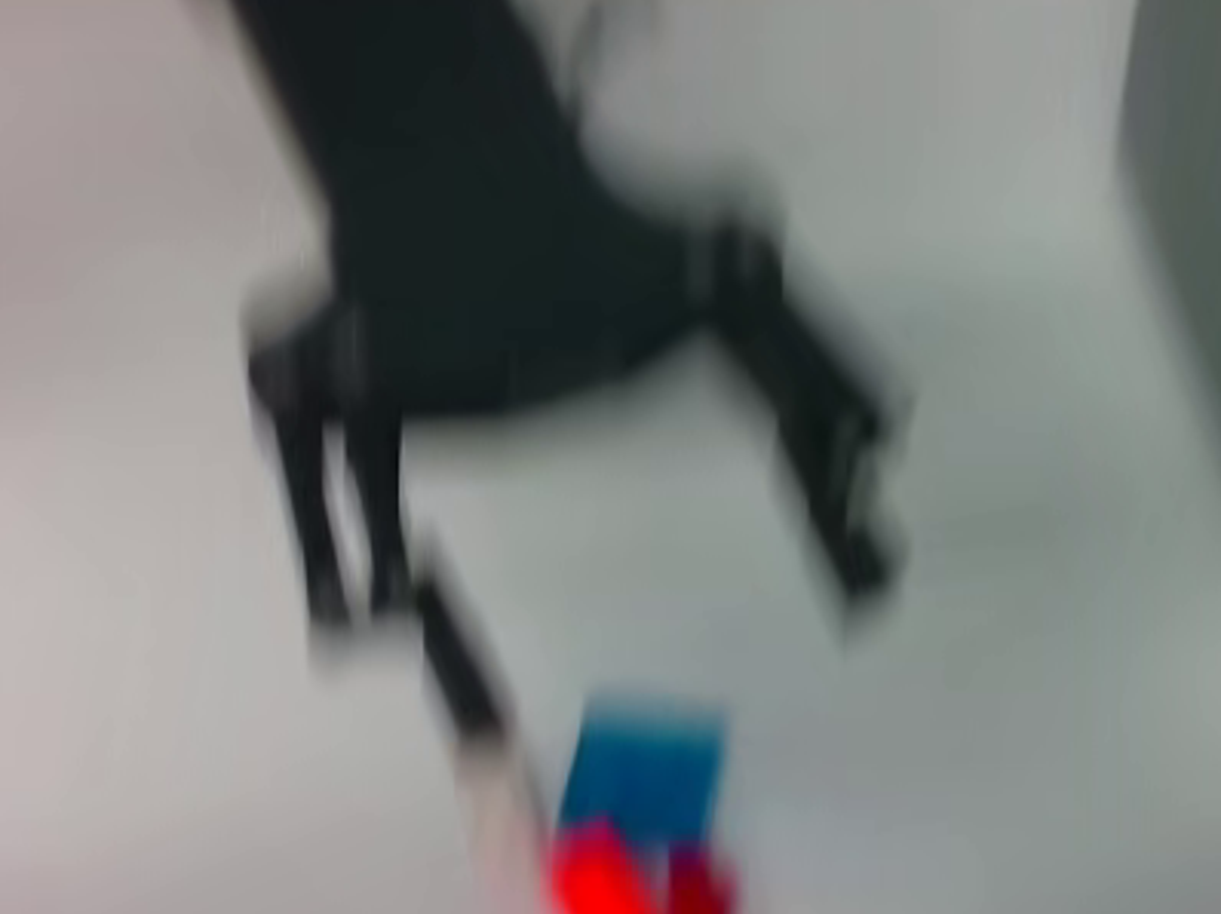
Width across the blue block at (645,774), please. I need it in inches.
Around 1.3 inches.

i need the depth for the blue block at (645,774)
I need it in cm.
Around 43.9 centimeters.

